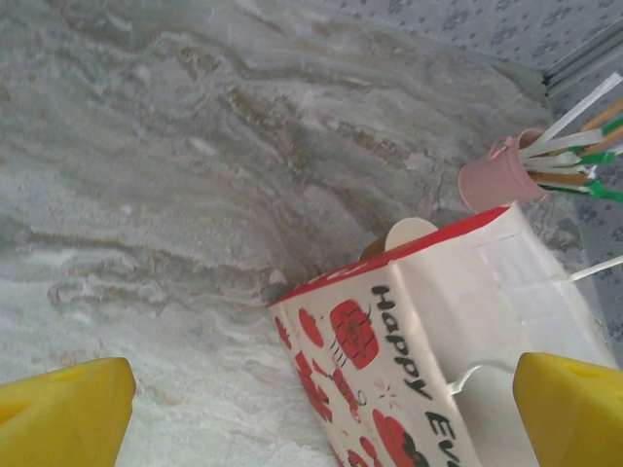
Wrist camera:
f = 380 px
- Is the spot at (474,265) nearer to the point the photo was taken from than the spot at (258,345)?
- Yes
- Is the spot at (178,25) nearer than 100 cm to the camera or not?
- Yes
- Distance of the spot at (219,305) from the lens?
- About 41.5 cm
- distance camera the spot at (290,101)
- About 52.2 cm
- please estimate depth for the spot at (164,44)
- About 47.1 cm
